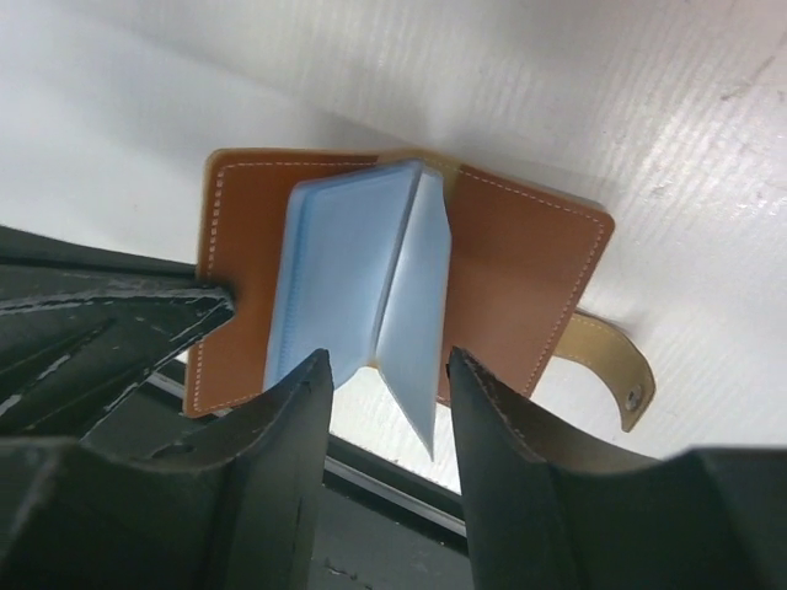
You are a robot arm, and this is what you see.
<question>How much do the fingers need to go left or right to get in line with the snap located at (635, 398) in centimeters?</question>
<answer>9.2 cm right</answer>
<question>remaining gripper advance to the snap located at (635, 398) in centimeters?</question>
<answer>0.5 cm</answer>
